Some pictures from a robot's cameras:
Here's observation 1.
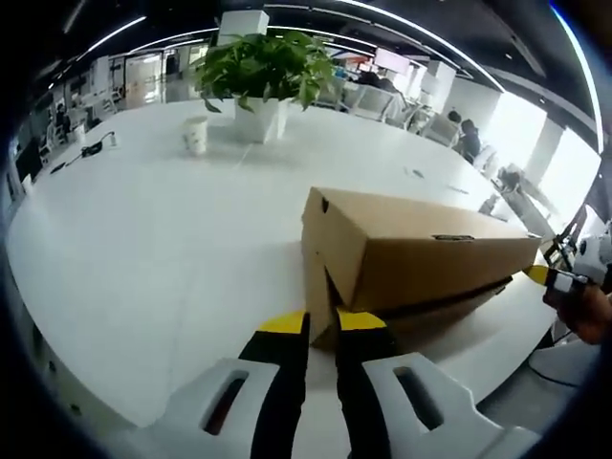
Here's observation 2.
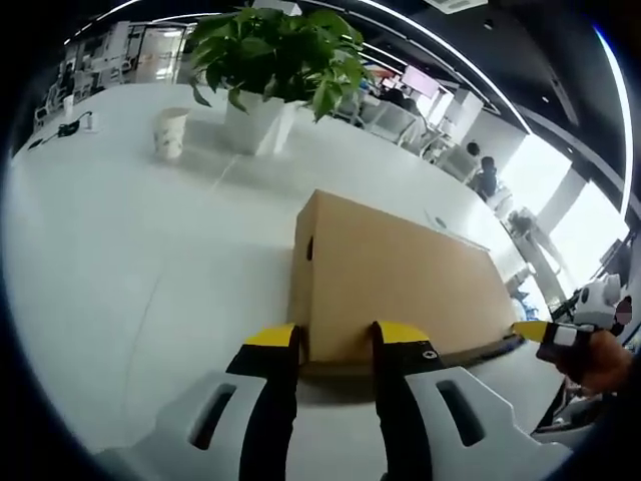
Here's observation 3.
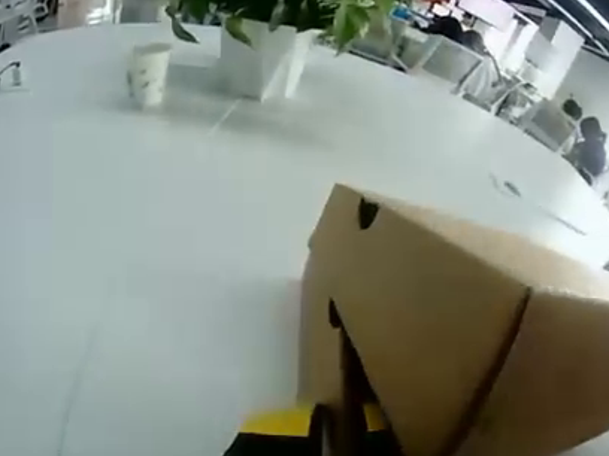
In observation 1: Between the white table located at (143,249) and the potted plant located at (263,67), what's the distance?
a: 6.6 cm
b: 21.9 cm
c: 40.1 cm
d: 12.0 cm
c: 40.1 cm
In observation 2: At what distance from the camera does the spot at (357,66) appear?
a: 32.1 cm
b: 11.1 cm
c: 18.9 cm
a: 32.1 cm
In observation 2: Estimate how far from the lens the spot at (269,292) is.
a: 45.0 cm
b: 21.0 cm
b: 21.0 cm
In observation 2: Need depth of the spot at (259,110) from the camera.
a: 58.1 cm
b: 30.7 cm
b: 30.7 cm
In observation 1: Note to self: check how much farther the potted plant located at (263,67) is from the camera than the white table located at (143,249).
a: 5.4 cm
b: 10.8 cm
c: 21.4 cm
b: 10.8 cm
